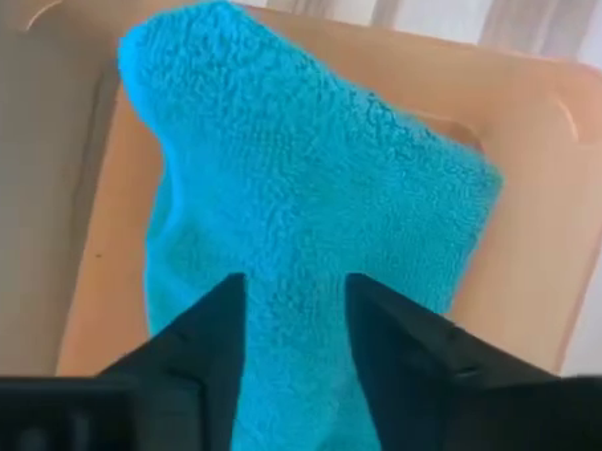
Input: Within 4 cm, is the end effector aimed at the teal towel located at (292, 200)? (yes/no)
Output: Yes.
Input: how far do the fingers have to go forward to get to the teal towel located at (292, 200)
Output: ~0.4 in.
